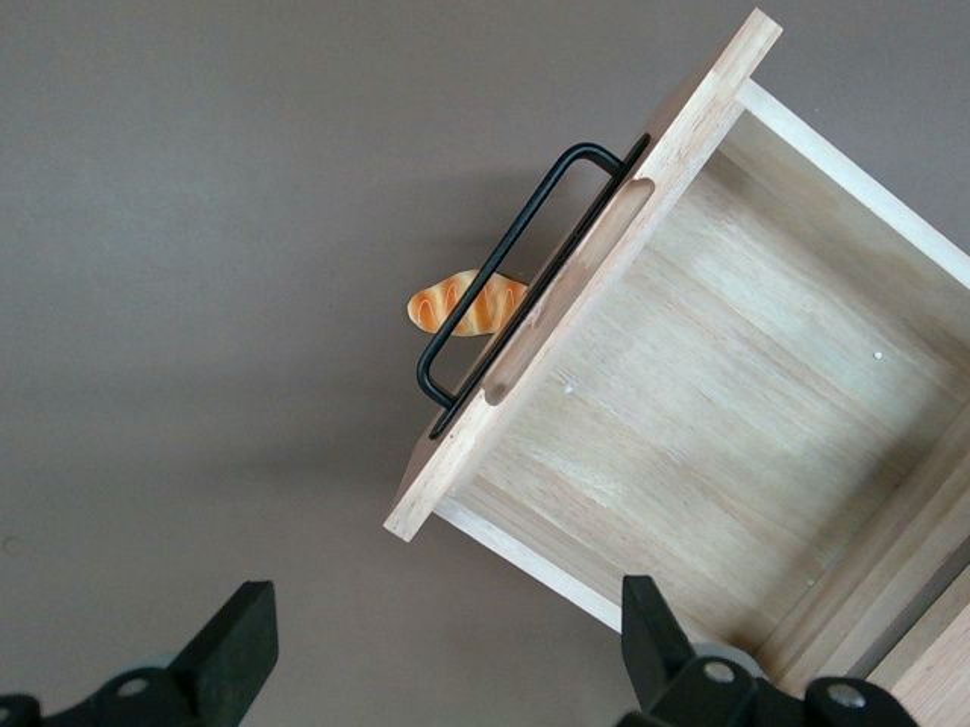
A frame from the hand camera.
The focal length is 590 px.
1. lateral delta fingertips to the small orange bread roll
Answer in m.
Roughly 0.044 meters left for the small orange bread roll.
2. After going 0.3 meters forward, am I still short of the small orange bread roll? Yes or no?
Yes
